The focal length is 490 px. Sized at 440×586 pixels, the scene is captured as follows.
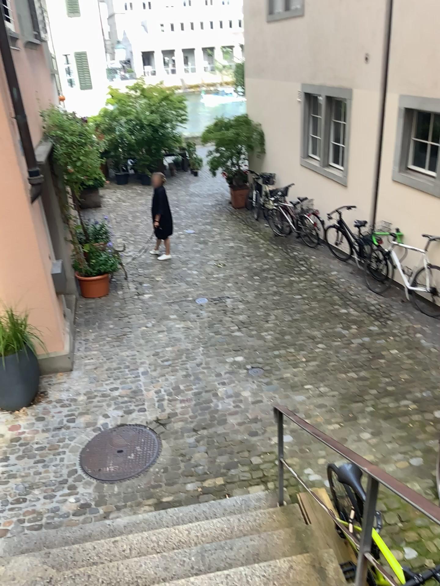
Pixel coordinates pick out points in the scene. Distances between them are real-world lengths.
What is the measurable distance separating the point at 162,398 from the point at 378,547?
323 cm

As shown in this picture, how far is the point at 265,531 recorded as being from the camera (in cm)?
316

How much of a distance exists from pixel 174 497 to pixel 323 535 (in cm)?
128

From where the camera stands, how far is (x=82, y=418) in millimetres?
4777

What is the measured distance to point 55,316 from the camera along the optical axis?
4.78m

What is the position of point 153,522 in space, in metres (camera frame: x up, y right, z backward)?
(-1.72, -0.48, -3.56)

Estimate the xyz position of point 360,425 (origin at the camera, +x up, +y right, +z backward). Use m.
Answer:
(-1.24, 1.25, -4.34)

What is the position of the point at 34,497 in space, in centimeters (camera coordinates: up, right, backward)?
(-168, -147, -388)

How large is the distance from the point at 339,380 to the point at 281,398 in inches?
27.1

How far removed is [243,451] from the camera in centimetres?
428

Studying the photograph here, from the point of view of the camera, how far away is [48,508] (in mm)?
3756

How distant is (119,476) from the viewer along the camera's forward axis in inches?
162

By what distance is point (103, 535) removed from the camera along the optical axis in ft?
11.3

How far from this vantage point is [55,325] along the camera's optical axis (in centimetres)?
479

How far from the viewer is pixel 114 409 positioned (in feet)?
16.0

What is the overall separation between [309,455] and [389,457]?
66cm
